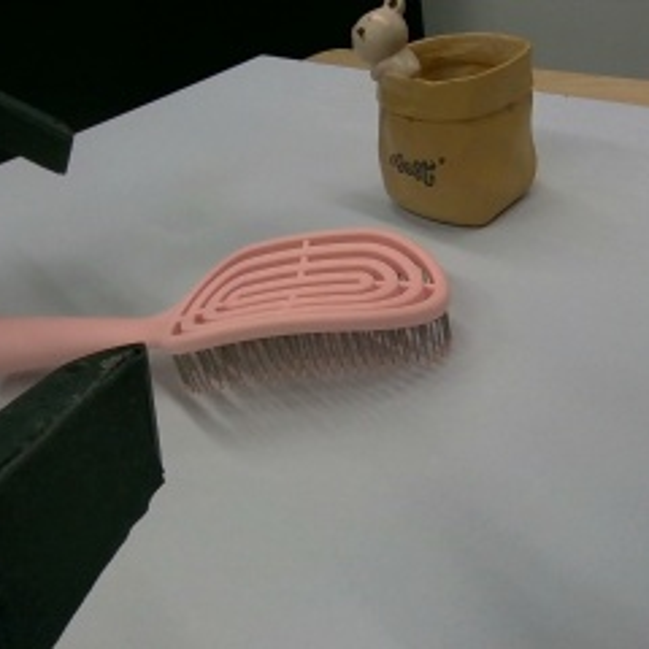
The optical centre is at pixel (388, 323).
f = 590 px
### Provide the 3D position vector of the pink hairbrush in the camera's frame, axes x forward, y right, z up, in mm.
(221, -24, 7)

